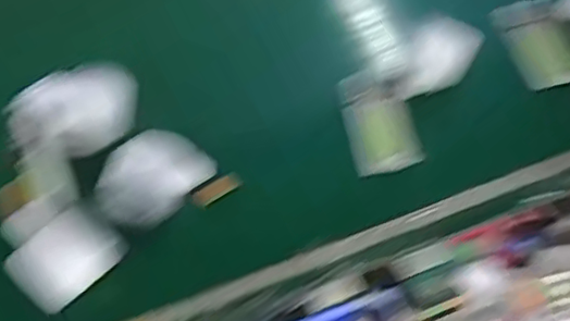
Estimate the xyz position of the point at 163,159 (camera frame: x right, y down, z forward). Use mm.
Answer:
(-100, -1, 551)

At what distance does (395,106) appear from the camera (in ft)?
2.027

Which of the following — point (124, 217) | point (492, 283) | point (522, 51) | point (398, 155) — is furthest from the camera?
point (522, 51)

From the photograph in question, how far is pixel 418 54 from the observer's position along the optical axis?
628 mm

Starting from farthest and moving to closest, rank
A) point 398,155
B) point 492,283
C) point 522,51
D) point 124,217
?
1. point 522,51
2. point 398,155
3. point 124,217
4. point 492,283

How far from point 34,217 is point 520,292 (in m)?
0.387

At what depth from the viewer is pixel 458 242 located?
0.579m

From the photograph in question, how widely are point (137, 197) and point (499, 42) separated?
397 mm

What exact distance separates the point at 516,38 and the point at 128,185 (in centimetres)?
41.8

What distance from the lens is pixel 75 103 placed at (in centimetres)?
58.3

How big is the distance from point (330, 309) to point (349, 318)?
1.7 cm

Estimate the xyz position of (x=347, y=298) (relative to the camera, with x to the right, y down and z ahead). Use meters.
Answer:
(0.050, 0.111, 0.537)

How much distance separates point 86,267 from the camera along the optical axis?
52.4cm

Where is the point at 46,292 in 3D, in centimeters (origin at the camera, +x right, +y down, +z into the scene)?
(-18.1, 10.0, 51.0)

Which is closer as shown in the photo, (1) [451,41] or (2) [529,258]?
(2) [529,258]

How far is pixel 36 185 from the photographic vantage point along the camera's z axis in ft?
1.862

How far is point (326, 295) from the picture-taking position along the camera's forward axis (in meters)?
0.546

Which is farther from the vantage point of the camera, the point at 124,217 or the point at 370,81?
the point at 370,81

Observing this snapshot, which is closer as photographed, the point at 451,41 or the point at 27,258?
the point at 27,258

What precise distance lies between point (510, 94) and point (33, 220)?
18.55 inches

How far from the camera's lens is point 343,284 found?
1.816 ft

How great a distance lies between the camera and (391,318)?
532 millimetres

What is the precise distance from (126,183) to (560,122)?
432mm
